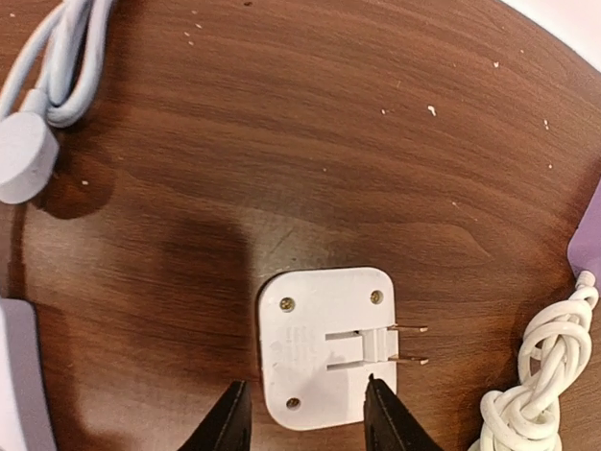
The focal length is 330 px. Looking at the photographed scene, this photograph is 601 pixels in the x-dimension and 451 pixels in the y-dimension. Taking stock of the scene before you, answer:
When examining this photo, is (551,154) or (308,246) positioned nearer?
(308,246)

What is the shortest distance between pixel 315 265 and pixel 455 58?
0.165 m

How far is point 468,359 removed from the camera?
0.147 meters

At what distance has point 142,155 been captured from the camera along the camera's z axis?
133mm

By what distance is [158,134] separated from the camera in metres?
0.136

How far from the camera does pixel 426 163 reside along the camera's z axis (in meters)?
0.160

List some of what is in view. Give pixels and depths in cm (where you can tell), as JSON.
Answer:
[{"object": "coiled white cable", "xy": [533, 379]}, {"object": "dark brown wooden counter", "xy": [279, 138], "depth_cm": 14.6}, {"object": "white square plastic plug", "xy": [326, 344], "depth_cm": 11.9}]

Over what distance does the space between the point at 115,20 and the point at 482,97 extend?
230 mm

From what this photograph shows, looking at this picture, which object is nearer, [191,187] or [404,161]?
[191,187]

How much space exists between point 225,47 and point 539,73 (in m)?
0.247

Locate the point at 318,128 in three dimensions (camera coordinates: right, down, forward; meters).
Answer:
(0.008, -0.046, 0.151)

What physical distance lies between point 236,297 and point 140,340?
0.046m

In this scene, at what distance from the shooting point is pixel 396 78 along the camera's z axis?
166mm

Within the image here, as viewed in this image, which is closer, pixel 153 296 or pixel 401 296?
pixel 153 296

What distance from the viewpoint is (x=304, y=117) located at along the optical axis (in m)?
0.150

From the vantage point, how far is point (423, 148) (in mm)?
161

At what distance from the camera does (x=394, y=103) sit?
16.2cm

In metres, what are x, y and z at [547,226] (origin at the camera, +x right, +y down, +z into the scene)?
(0.164, 0.001, 0.173)
